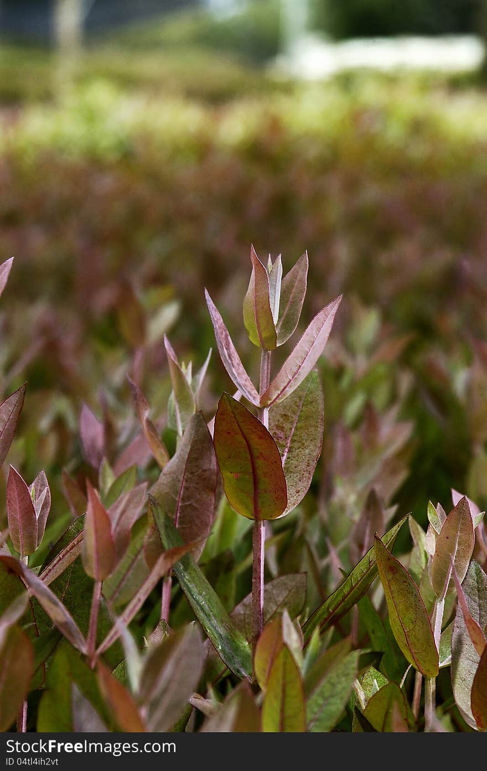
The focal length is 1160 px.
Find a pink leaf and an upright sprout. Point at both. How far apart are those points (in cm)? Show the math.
Pink leaf: pixel (231, 354), depth ≈ 46.1 cm
Upright sprout: pixel (239, 429), depth ≈ 44.3 cm
Difference in the image plane ≈ 2.9 cm
Depth difference = 46.1 − 44.3 = 1.8 cm
Straight-line distance = √(difference in the image plane² + depth difference²) = √(2.9² + 1.8²) = 3.4 cm
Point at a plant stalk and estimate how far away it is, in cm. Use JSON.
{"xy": [259, 524], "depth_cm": 46.6}
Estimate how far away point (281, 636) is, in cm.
42.6
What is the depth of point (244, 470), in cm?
45.2
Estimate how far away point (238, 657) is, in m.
0.473
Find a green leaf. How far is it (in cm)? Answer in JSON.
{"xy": [207, 605], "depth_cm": 47.4}
